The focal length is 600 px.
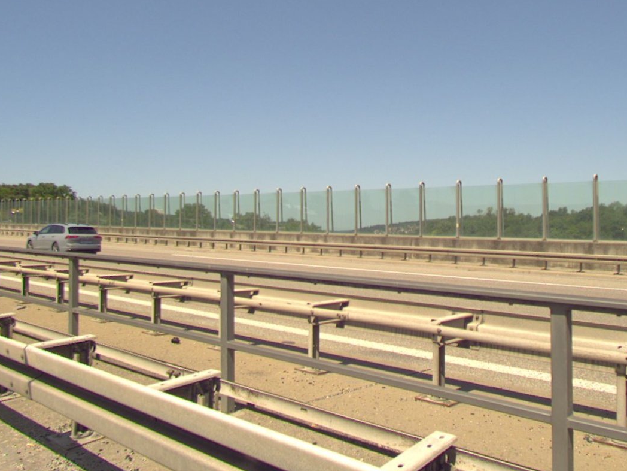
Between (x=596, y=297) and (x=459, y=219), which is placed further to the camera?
(x=459, y=219)

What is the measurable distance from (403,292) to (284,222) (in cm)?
2055

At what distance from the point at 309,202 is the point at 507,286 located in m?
17.6

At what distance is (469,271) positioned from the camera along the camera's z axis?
23752 millimetres

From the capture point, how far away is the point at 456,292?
14604 millimetres

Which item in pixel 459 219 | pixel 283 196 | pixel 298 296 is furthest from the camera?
pixel 283 196

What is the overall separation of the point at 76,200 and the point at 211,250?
2030cm

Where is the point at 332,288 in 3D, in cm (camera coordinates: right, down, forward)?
(50, 128, 1497)

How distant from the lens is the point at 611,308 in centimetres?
1178

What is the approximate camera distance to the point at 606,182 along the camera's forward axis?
22.0 meters

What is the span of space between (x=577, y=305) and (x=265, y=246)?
74.7ft

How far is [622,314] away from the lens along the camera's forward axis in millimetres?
10924

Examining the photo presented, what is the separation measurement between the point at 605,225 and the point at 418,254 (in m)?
7.75

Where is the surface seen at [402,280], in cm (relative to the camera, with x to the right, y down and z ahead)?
(272, 132, 1805)

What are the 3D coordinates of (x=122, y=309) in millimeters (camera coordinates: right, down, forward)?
(-3224, 1211, 10409)

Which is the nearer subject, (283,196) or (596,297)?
(596,297)

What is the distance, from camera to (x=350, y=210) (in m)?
30.5

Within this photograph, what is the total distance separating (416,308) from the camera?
435 inches

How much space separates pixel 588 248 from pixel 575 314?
12.8 m

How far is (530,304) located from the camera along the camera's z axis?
12.0 metres

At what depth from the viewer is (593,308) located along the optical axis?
11.6 meters

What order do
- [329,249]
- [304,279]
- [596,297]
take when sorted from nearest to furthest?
[596,297], [304,279], [329,249]
